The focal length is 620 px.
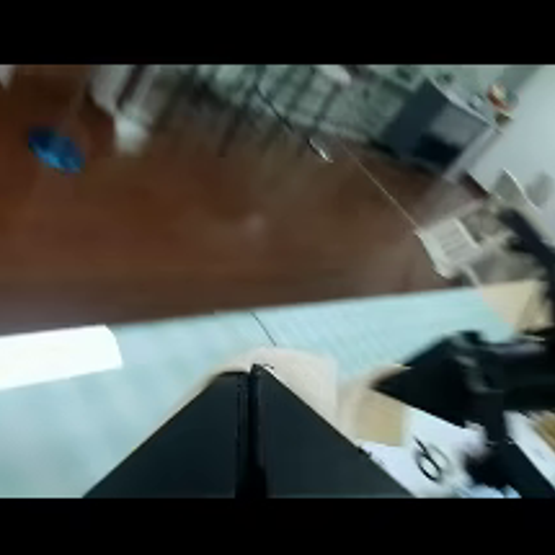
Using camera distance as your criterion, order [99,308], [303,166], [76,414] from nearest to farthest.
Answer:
[76,414], [99,308], [303,166]

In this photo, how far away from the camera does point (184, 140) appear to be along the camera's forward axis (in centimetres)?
355.2

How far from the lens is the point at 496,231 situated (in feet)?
14.48

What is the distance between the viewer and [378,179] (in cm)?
543.0

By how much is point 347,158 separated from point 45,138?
3099 mm

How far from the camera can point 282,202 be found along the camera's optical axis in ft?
12.55

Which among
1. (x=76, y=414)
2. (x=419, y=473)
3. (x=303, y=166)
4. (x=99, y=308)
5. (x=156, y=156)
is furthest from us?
(x=303, y=166)

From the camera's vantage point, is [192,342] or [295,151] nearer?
[192,342]

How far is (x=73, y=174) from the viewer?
2638 mm

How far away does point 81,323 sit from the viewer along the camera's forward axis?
205.4 centimetres

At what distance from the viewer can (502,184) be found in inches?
174.19

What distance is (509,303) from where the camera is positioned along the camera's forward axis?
216.5 centimetres

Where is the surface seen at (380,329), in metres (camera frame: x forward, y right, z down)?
(1.382, 0.229, 0.115)

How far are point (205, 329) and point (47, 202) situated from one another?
64.94 inches

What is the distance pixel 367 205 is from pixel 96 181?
2.55 metres

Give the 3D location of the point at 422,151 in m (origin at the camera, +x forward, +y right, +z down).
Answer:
(5.872, 1.351, -1.184)

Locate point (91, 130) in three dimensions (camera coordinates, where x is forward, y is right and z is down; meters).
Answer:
(2.969, -0.894, -0.710)

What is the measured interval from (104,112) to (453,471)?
106.10 inches

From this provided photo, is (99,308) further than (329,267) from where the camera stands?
No

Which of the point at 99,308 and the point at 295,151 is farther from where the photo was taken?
the point at 295,151

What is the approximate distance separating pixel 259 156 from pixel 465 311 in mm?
2547

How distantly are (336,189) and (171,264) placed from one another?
7.328 ft

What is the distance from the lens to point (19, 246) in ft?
7.00
